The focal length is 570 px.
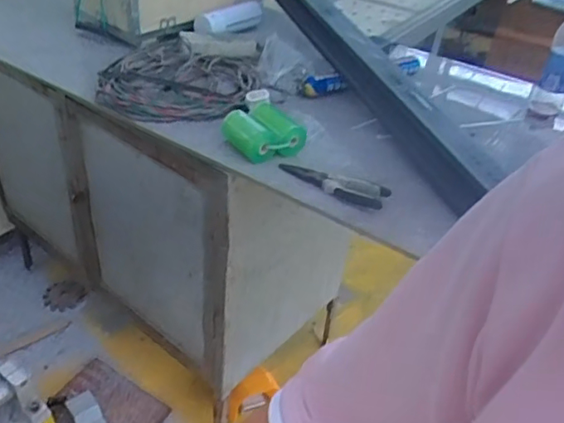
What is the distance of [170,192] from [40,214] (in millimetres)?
640

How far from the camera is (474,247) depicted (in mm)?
282

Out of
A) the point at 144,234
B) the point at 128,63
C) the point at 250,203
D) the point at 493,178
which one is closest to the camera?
the point at 493,178

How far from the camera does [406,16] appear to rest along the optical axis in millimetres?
2031

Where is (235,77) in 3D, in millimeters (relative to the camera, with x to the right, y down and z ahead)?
(-101, -289, 1224)

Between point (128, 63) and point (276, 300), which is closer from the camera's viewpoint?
point (128, 63)

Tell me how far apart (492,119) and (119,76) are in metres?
0.753

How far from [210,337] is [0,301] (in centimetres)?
96.9

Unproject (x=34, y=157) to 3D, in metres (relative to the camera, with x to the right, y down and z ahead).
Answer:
(-0.640, -0.141, 1.434)

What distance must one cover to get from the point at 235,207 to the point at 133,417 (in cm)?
90.8

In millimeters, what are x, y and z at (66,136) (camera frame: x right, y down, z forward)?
(-499, -174, 1290)

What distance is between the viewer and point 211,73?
1.214m

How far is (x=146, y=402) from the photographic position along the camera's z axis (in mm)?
1686

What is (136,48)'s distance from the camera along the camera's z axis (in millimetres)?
1313

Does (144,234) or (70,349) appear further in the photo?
(70,349)

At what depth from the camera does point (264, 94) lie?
1.100 m

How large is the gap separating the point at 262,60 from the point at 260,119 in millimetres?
276

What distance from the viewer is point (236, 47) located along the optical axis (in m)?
1.345

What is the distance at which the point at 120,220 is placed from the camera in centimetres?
137.3

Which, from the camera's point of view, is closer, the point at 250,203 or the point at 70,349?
the point at 250,203

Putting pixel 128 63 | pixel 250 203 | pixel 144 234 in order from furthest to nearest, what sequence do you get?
1. pixel 144 234
2. pixel 128 63
3. pixel 250 203

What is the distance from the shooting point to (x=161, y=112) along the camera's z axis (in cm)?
106.7

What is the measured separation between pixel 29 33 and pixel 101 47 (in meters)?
0.168
